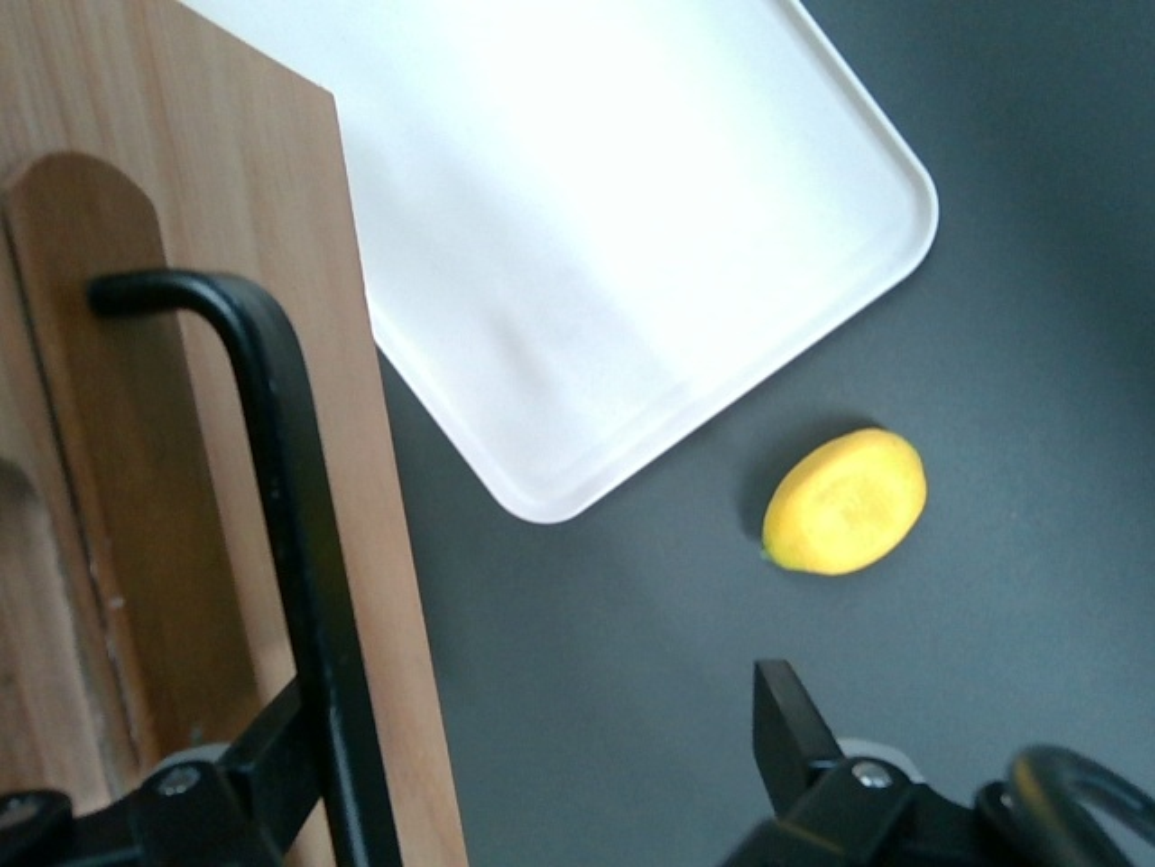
Operator: Is the yellow lemon narrow enough to fit in a gripper that opens to 8 inches? (yes/no)
Robot: Yes.
Operator: Where is the beige tray at [596, 217] vertically in the frame compared to the thin black bar handle, up or down?
Robot: Up.
Operator: From the camera's view, to reach the thin black bar handle, which way must the yellow lemon travel horizontally?
Robot: Left.
Operator: Express, in the camera's frame, the shift needed to bring the yellow lemon at [845, 504] to the location of the beige tray at [596, 217]: left/right, up/down, forward/back. A rough figure will do.
Robot: Left 5 inches, up 6 inches, forward 1 inch.
Operator: Relative to where the yellow lemon is, is the thin black bar handle closer to the lens or farther from it?
Robot: Closer.
